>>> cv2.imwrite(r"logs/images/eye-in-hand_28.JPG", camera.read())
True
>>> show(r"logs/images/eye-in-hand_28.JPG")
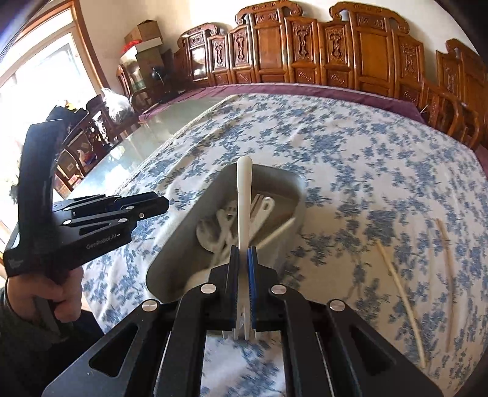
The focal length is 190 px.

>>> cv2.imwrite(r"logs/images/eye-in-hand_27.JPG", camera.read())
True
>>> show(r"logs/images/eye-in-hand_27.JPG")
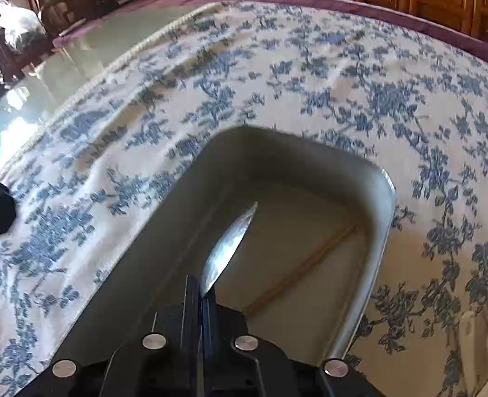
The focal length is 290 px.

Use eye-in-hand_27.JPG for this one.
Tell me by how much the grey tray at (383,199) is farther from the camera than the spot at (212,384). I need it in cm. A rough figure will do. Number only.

10

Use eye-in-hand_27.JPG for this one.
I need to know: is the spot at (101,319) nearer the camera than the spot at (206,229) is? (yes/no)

Yes.

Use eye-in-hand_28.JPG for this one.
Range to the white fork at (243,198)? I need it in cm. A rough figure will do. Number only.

14

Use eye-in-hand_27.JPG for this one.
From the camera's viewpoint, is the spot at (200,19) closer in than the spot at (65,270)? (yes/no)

No.

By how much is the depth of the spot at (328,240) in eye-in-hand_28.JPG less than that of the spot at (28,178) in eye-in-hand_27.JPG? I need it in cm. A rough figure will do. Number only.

6

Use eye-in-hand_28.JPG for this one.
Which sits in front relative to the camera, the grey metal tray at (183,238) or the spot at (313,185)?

grey metal tray at (183,238)

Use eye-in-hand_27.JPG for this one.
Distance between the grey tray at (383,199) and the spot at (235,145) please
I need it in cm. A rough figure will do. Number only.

10

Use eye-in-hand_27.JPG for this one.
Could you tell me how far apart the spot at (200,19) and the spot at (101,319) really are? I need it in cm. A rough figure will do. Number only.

57

